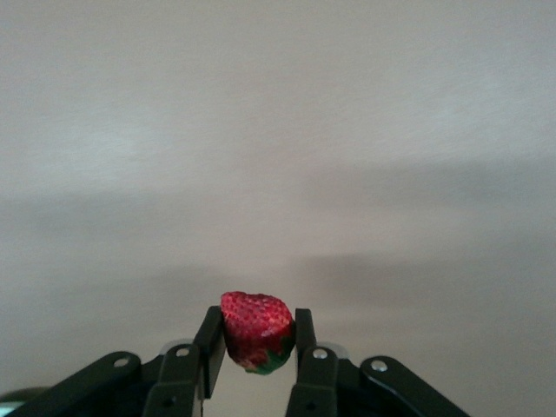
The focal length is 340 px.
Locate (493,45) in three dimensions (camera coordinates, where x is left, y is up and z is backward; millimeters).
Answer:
(-141, 110, -220)

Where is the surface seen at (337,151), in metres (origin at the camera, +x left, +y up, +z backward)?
(-0.039, 0.042, -0.234)

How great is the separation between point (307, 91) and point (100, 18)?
0.486 ft

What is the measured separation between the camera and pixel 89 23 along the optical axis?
0.226 m

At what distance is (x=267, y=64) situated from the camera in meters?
0.226

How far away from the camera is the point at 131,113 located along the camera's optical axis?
0.769 ft

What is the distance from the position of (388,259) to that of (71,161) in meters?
0.240

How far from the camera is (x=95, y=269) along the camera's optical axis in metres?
0.253

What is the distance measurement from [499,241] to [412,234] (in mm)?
63

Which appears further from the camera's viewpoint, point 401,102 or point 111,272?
point 111,272

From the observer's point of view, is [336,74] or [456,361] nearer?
[336,74]

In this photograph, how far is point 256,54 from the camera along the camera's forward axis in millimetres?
226

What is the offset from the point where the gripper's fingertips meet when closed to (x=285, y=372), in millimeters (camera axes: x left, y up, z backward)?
(-14, -62, -96)

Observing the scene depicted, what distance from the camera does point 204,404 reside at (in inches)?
10.49

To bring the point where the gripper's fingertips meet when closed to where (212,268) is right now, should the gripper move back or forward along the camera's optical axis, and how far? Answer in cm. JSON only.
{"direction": "forward", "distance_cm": 8.5}

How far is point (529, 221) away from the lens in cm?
23.6

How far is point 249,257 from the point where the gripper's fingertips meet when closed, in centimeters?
8.9

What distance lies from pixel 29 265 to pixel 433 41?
0.333m

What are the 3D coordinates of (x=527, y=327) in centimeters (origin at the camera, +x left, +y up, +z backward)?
(-18.4, -8.5, -24.8)

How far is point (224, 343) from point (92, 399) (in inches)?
2.69

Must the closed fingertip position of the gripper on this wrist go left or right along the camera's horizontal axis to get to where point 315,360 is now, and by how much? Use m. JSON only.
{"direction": "right", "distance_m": 0.022}

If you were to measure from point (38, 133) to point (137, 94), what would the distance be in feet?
0.258

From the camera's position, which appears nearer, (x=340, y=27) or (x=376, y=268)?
(x=340, y=27)

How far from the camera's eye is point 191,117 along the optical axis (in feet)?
0.766

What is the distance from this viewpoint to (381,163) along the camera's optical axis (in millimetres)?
234
